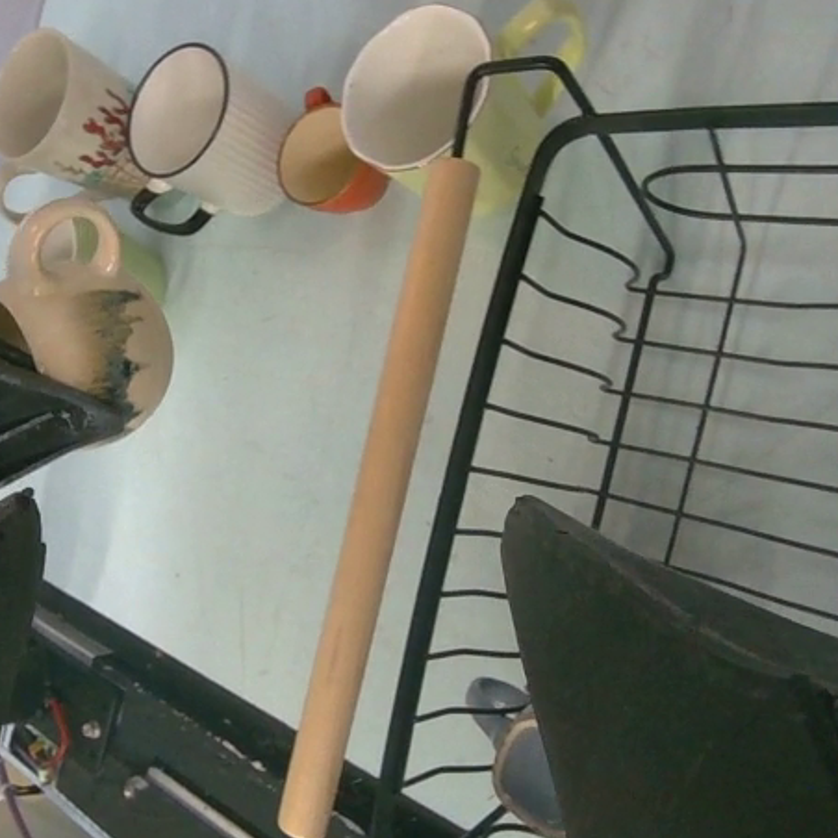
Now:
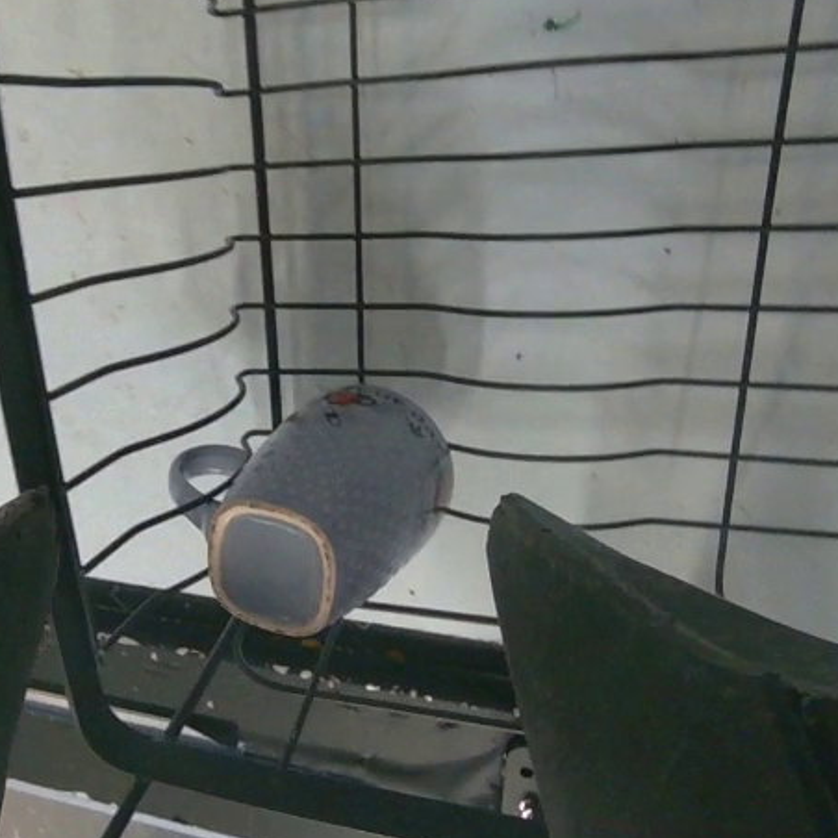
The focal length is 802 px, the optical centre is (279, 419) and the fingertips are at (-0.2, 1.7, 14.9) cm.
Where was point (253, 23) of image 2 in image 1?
[627, 401]
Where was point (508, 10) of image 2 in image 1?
[827, 446]
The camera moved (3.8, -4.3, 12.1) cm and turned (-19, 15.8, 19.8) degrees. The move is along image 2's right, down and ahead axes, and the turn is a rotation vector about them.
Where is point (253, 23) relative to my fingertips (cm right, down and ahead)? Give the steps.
Same point in image 1: (627, 401)
Lens distortion: small
Without the rotation = (627, 401) rotated by (19, -15.8, -19.8) degrees = (334, 54)
Parallax in x = 334 − 253 = 81 px
Pixels from centre = 334 − 279 = 55 px
Depth = (focal length × move right − pixels from centre × move ahead) / parallax = (802 × 3.8 − 55 × 12.1) / 81 = (3047.6 − 665.5) / 81 = 2382.1 / 81 = 29.4 cm
Right of the camera = (x − centre x) × depth / focal length = (253 − 279) × 29.4 / 802 = -1.0 cm
Down from the camera = (y − centre y) × depth / focal length = (23 − 419) × 29.4 / 802 = -14.5 cm
From the fingertips = (right, down, depth) − fingertips = (-1.0, -14.5, 29.4) − (-0.2, 1.7, 14.9) = (-0.8, -16.2, 14.5) cm
Between the fingers? no
